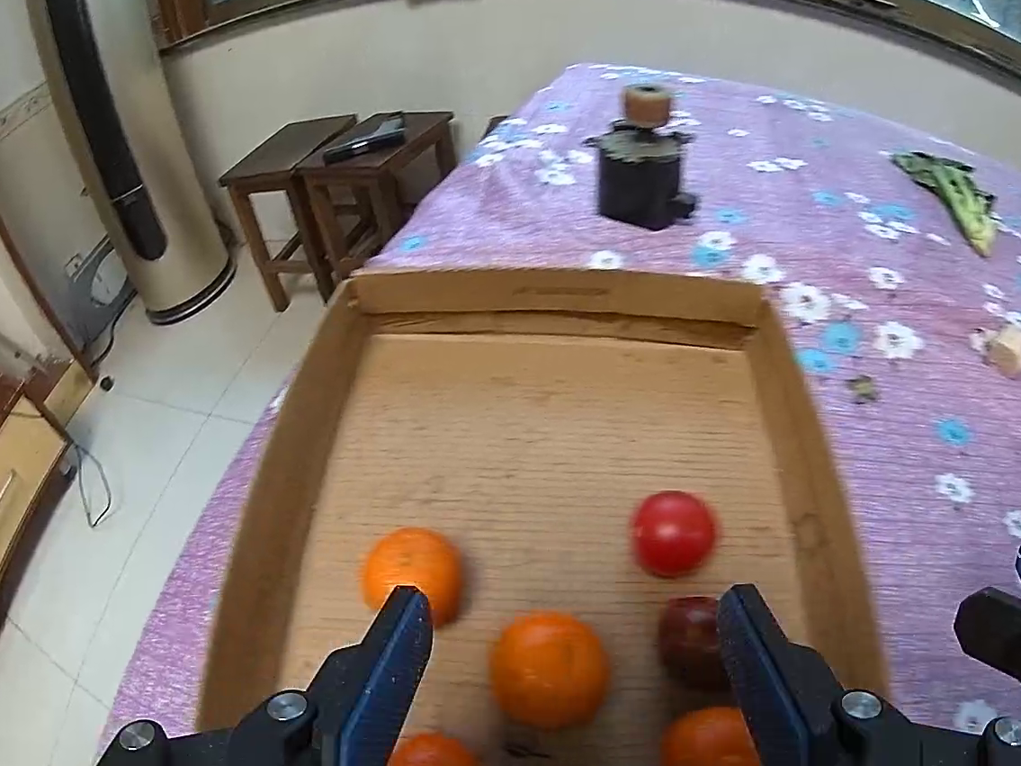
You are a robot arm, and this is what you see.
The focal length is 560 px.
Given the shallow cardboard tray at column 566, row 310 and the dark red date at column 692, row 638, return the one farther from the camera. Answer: the shallow cardboard tray
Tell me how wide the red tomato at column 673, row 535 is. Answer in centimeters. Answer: 3.0 cm
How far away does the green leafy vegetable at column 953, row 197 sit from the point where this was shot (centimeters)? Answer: 38.6 cm
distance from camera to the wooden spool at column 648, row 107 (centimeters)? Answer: 29.4 cm
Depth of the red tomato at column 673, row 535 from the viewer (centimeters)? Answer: 18.2 cm
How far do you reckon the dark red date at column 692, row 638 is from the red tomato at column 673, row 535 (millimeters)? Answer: 37 mm
